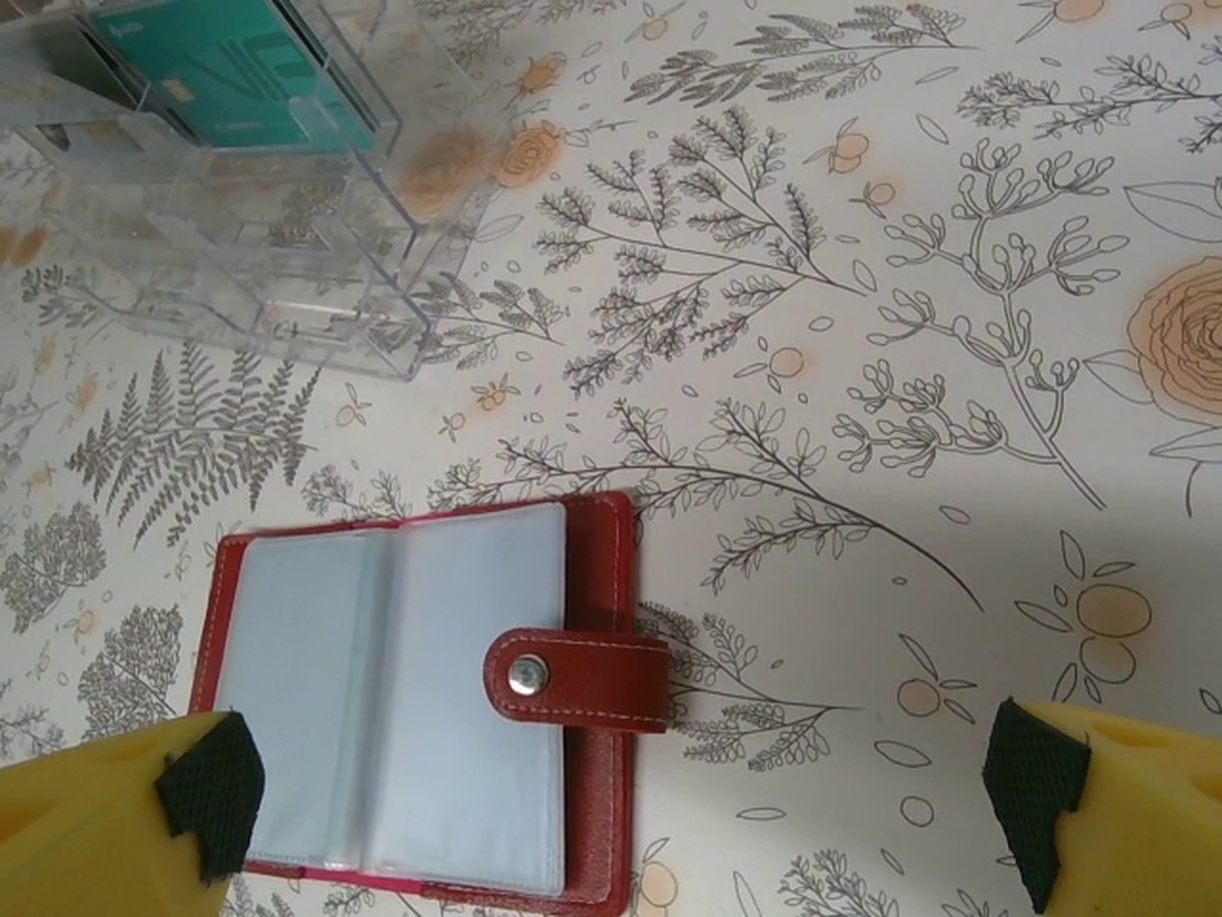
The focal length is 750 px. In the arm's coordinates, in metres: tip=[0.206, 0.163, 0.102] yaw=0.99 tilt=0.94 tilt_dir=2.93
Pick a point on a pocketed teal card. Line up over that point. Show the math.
Pocketed teal card: pixel (222, 62)
Going straight down, the gripper lands at: (798, 758)
Error right in the picture ≈ -0.133 m
Error up in the picture ≈ 0.200 m
Picture right, in the arm's axes = (cos(yaw), sin(yaw)) = (cos(0.99), sin(0.99)) = (0.549, 0.836)
Picture up, in the arm's axes = (-sin(yaw), cos(yaw)) = (-0.836, 0.549)
Move = error right × picture right + error up × picture up = -0.133 × (0.549, 0.836) + 0.200 × (-0.836, 0.549) = (-0.240, -0.001) m
Target = tip + move = (0.206, 0.163) + (-0.240, -0.001) = (-0.034, 0.162) m
Length of the move = √((-0.240)² + (-0.001)²) = 0.240 m
Already lined up (within 0.02 m)? 0.240 ≥ 0.02, so no
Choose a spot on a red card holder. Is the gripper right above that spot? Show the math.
Red card holder: pixel (604, 692)
Going straight down, the gripper lands at: (798, 758)
Error right in the picture ≈ -0.039 m
Error up in the picture ≈ 0.015 m
Picture right, in the arm's axes = (cos(yaw), sin(yaw)) = (cos(0.99), sin(0.99)) = (0.549, 0.836)
Picture up, in the arm's axes = (-sin(yaw), cos(yaw)) = (-0.836, 0.549)
Move = error right × picture right + error up × picture up = -0.039 × (0.549, 0.836) + 0.015 × (-0.836, 0.549) = (-0.034, -0.024) m
Target = tip + move = (0.206, 0.163) + (-0.034, -0.024) = (0.172, 0.139) m
Length of the move = √((-0.034)² + (-0.024)²) = 0.042 m
Lined up (within 0.02 m)? 0.042 ≥ 0.02, so no
